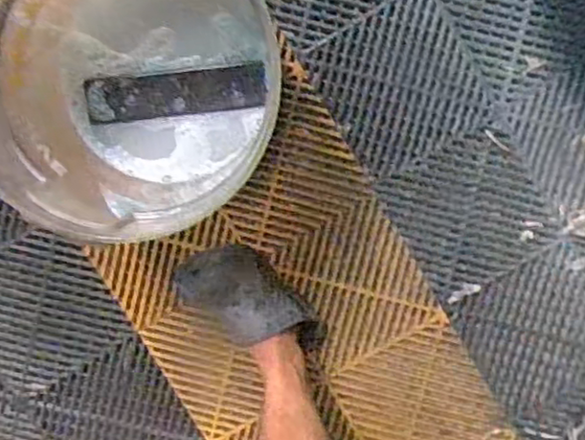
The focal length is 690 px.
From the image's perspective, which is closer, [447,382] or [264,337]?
[264,337]

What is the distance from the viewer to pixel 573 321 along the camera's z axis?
0.947m

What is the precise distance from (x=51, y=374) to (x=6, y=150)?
427 mm

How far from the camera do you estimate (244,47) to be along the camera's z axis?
2.680ft

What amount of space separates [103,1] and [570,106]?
0.595 meters

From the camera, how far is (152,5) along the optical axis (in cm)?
78.8

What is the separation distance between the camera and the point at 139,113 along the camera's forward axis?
2.745 feet

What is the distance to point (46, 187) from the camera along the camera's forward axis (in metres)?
0.693

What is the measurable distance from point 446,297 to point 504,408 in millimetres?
185

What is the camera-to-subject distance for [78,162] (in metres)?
0.786

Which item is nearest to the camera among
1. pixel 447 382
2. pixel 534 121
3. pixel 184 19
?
pixel 184 19

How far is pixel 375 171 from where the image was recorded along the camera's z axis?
91.7 cm

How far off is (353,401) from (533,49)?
545 millimetres

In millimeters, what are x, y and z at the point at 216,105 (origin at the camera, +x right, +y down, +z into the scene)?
(-91, -138, 830)

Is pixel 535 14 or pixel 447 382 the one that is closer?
pixel 535 14

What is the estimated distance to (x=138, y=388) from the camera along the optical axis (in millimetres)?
992

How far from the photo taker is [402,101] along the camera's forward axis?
2.919 ft

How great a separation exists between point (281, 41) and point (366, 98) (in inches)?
5.16

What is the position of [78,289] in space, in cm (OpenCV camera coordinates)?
(-29.9, 9.7, 97.8)

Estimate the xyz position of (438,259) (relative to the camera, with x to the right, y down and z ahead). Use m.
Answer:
(0.201, 0.054, 0.940)

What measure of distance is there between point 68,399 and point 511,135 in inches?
27.89

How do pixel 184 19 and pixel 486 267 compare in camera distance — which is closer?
pixel 184 19

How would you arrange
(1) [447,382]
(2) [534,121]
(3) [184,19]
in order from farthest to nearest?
(1) [447,382], (2) [534,121], (3) [184,19]
